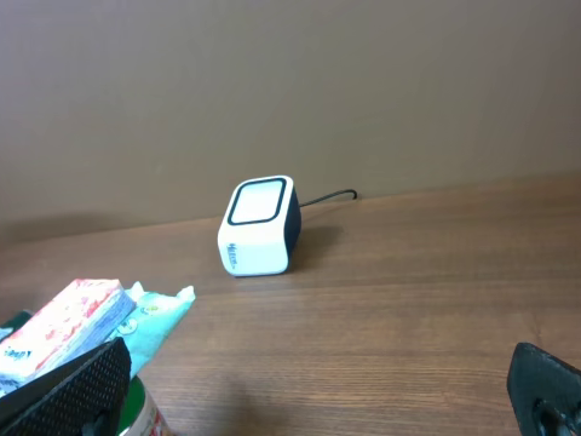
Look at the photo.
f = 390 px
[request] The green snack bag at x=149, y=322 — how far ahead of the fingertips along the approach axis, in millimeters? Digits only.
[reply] 135
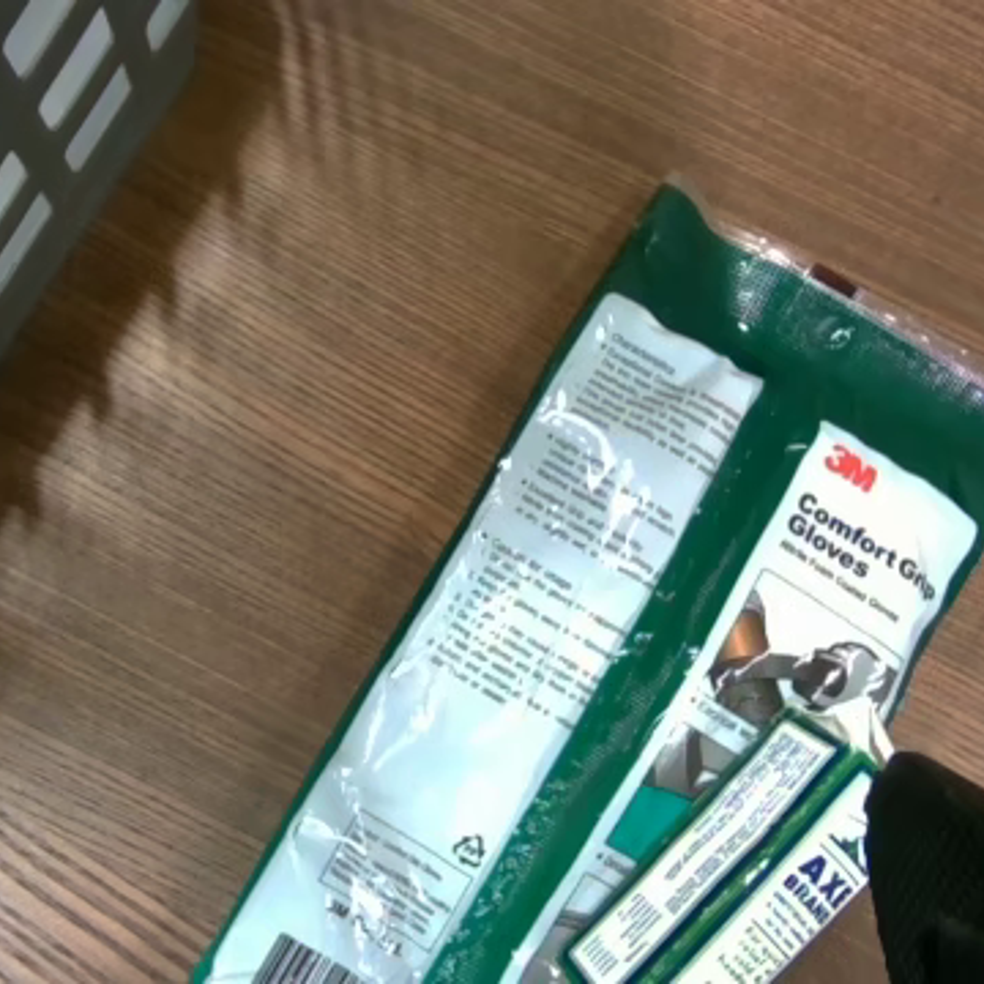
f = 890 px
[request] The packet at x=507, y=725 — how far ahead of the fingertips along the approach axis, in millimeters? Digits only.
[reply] 111
